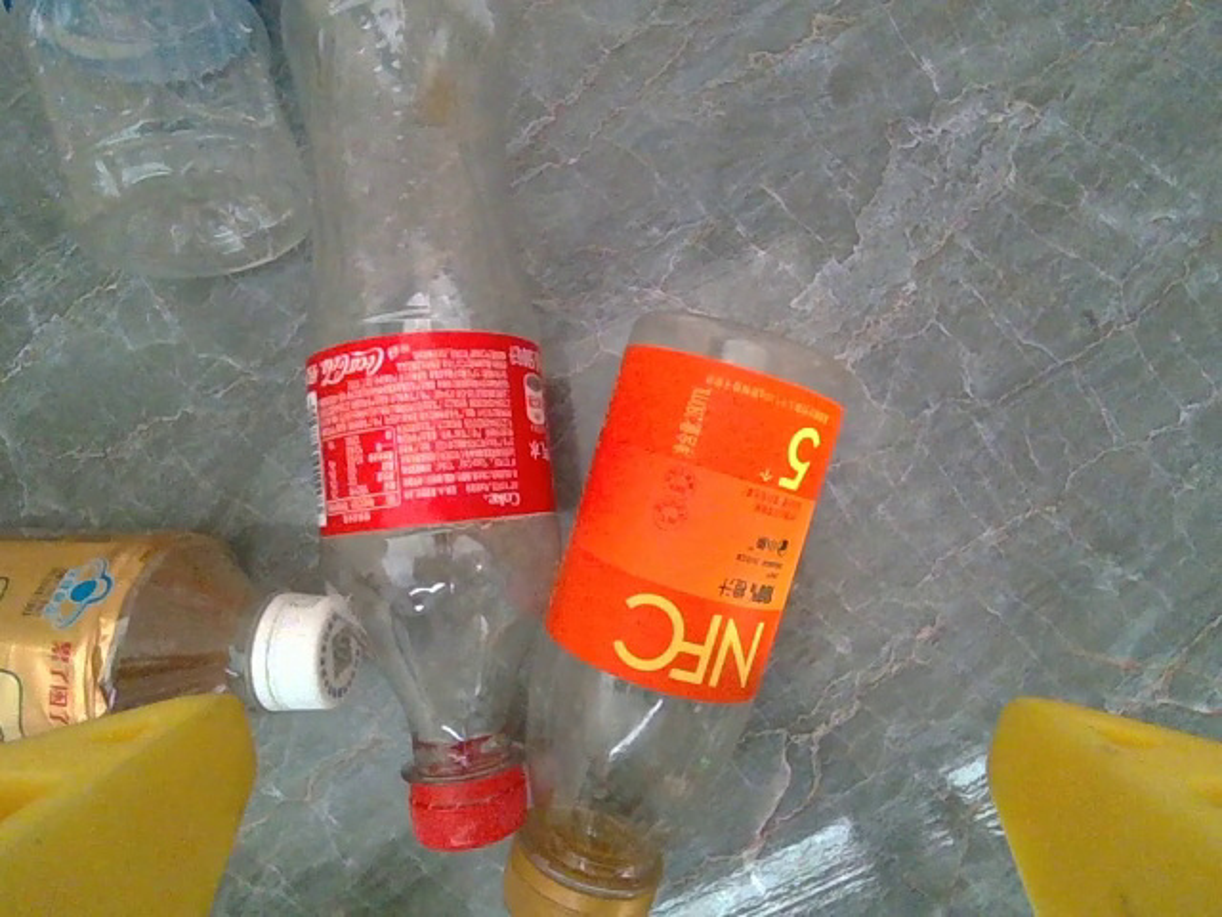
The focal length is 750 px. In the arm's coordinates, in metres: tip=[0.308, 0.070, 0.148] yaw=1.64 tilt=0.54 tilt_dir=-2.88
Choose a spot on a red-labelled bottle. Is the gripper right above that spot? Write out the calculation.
Red-labelled bottle: at (430, 430)
Where the gripper would land: (659, 635)
Gap right in the image ≈ -0.053 m
Gap up in the image ≈ 0.047 m
Image right, in the arm's axes = (cos(yaw), sin(yaw)) = (cos(1.64), sin(1.64)) = (-0.069, 0.998)
Image up, in the arm's axes = (-sin(yaw), cos(yaw)) = (-0.998, -0.069)
Move = gap right · image right + gap up · image up = -0.053 · (-0.069, 0.998) + 0.047 · (-0.998, -0.069) = (-0.043, -0.056) m
New position = tip + move = (0.308, 0.070) + (-0.043, -0.056) = (0.265, 0.014) m
Length of the move = √((-0.043)² + (-0.056)²) = 0.071 m
Lined up (within 0.02 m)? 0.071 ≥ 0.02, so no
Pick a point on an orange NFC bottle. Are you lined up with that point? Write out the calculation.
Orange NFC bottle: at (697, 537)
Where the gripper would land: (659, 635)
Gap right in the image ≈ 0.009 m
Gap up in the image ≈ 0.022 m
Image right, in the arm's axes = (cos(yaw), sin(yaw)) = (cos(1.64), sin(1.64)) = (-0.069, 0.998)
Image up, in the arm's axes = (-sin(yaw), cos(yaw)) = (-0.998, -0.069)
Move = gap right · image right + gap up · image up = 0.009 · (-0.069, 0.998) + 0.022 · (-0.998, -0.069) = (-0.023, 0.007) m
New position = tip + move = (0.308, 0.070) + (-0.023, 0.007) = (0.285, 0.077) m
Length of the move = √((-0.023)² + 0.007²) = 0.024 m
Lined up (within 0.02 m)? 0.024 ≥ 0.02, so no
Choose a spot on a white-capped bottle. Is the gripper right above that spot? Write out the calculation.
White-capped bottle: at (115, 619)
Where the gripper would land: (659, 635)
Gap right in the image ≈ -0.130 m
Gap up in the image ≈ 0.003 m
Image right, in the arm's axes = (cos(yaw), sin(yaw)) = (cos(1.64), sin(1.64)) = (-0.069, 0.998)
Image up, in the arm's axes = (-sin(yaw), cos(yaw)) = (-0.998, -0.069)
Move = gap right · image right + gap up · image up = -0.130 · (-0.069, 0.998) + 0.003 · (-0.998, -0.069) = (0.006, -0.130) m
New position = tip + move = (0.308, 0.070) + (0.006, -0.130) = (0.314, -0.060) m
Length of the move = √(0.006² + (-0.130)²) = 0.130 m
Lined up (within 0.02 m)? 0.130 ≥ 0.02, so no
